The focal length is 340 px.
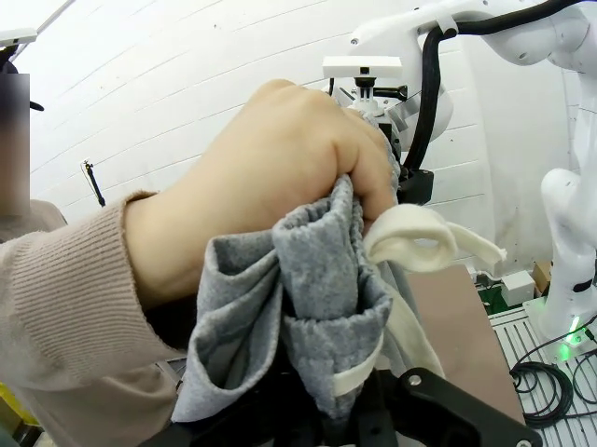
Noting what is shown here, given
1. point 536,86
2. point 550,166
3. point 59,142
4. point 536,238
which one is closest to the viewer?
point 536,86

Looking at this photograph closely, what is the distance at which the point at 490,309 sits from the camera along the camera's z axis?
4.726 ft

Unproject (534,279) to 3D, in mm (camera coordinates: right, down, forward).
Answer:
(1187, 265, 1387)

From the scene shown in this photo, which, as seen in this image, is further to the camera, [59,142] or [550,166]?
[59,142]

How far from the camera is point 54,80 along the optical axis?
1.669 meters

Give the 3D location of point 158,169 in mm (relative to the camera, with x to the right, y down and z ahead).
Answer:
(-820, -342, 1845)

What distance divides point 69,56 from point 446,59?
86.18 inches

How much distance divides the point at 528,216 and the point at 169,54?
2.160 metres

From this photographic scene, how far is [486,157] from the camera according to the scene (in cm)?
150.3

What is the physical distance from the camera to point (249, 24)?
4.798ft

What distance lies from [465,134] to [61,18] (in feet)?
8.270

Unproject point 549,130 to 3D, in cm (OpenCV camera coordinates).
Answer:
(132.2, -50.6, 136.2)

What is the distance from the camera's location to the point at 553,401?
1.596 feet

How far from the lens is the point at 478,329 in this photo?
60.7 cm

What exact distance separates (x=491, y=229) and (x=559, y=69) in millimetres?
978

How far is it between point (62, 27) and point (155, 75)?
867 mm

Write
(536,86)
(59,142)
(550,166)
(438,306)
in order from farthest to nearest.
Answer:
(59,142), (550,166), (536,86), (438,306)

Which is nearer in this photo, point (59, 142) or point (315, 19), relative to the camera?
point (315, 19)

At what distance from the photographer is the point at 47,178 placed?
2.008 meters

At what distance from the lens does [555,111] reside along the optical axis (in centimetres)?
131.4

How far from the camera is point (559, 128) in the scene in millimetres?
1343

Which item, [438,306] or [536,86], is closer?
[438,306]

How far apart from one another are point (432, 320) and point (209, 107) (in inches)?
58.99
